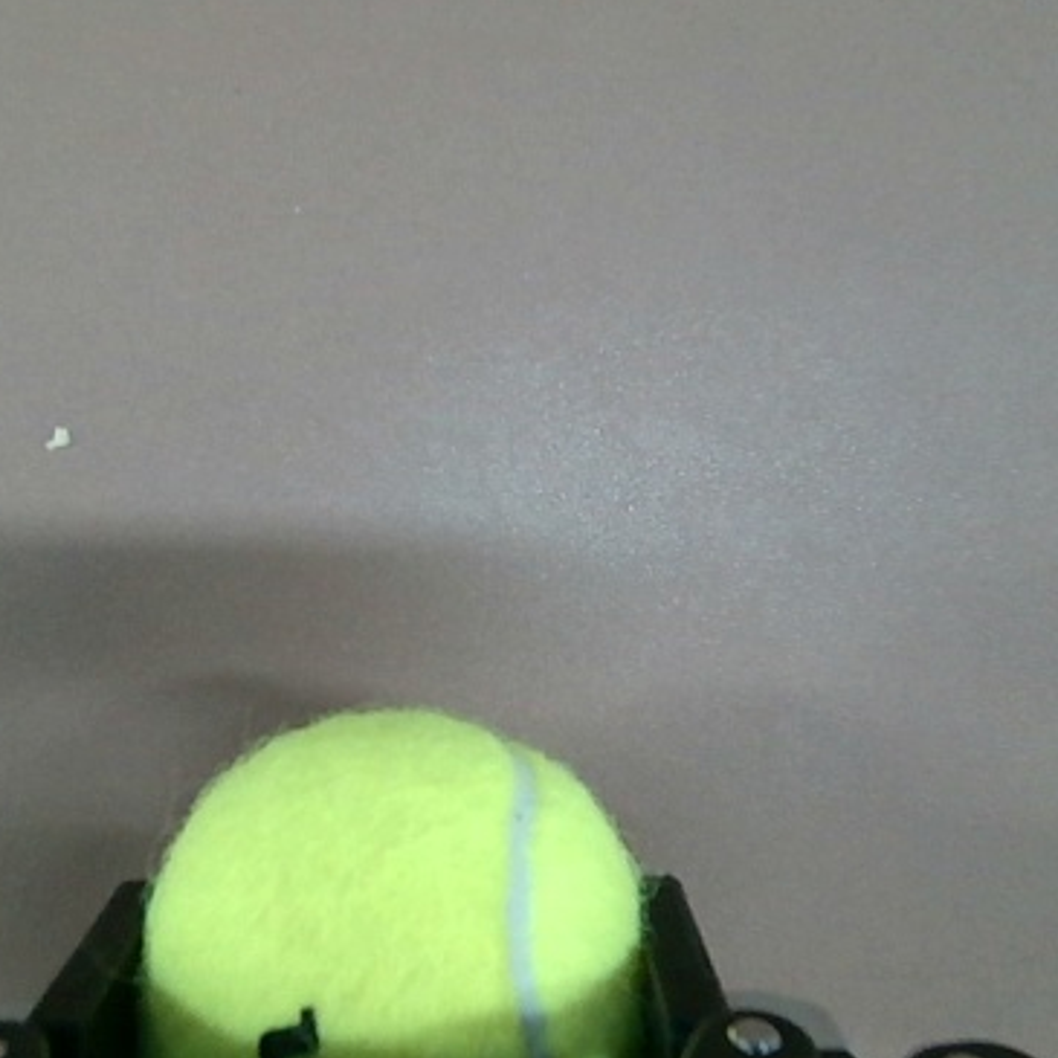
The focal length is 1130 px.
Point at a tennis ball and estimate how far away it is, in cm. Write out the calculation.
Pixel: (392, 914)
Edge pixels: (143, 960), (636, 960)
Apparent span = 636 - 143 = 493 px
Physical span: about 5.8 cm
Distance from the camera = focal length * physical span / apparent span = 1130 * 5.8 / 493 = 13.3 cm
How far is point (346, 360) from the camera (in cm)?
22.5
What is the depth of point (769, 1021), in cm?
11.5
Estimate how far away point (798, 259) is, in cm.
22.8
